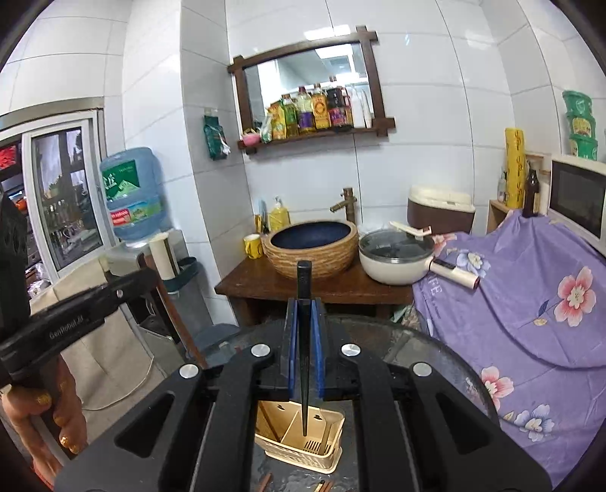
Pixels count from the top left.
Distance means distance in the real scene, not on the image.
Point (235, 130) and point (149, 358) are fifty-five inches apart.
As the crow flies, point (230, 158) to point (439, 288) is forty-three inches.
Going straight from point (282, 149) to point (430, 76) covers thirty-four inches.
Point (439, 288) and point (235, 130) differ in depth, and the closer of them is point (439, 288).
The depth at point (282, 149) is forty-four inches.
